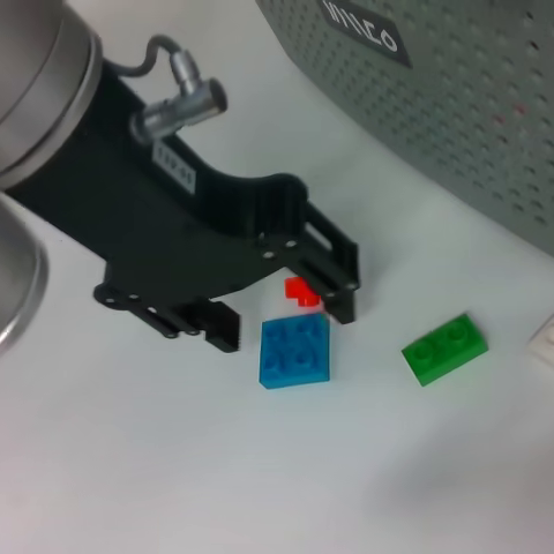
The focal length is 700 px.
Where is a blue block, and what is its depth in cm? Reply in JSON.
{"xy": [296, 343], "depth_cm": 31.5}
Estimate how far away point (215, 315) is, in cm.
31.1
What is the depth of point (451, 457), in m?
0.273
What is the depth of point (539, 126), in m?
0.211
